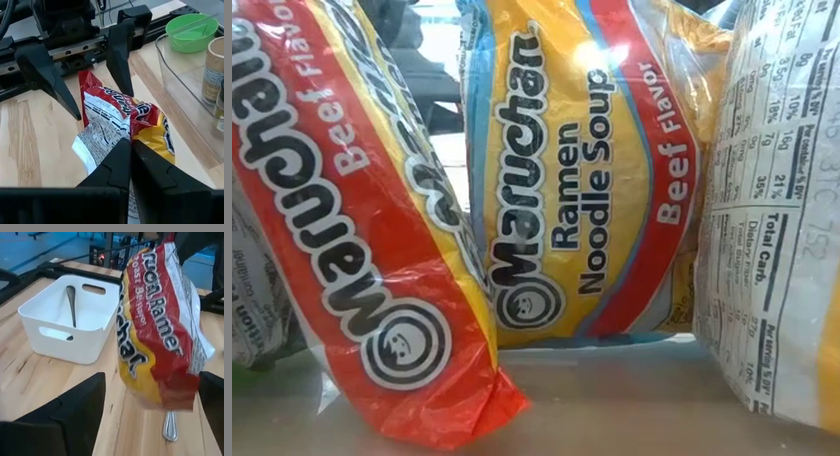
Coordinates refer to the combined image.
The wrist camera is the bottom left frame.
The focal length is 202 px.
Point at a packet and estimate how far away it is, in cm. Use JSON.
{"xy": [160, 326], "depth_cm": 10.5}
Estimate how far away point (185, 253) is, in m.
0.149
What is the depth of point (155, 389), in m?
0.107
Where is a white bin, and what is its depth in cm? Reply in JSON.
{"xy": [71, 319], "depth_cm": 45.4}
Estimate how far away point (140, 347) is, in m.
0.106
